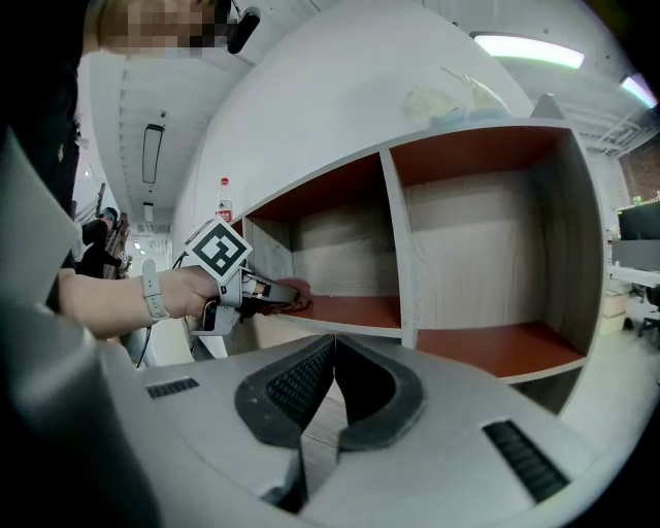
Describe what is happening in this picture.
A person's arm reaches a hand-held gripper with a square black-and-white marker into an open shelf unit, seen from behind another gripper's jaws.
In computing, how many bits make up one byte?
Eight bits
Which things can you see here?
There is a shelf unit, a bottle with a red cap, a gripper with a square marker, a person's arm, black gripper jaws and ceiling lights.
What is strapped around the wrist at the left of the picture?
A light-coloured watch or band
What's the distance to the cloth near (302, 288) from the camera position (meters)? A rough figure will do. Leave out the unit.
0.30
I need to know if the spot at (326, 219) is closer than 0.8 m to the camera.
Yes.
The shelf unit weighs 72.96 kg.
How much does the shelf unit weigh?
The shelf unit weighs 72.96 kg.
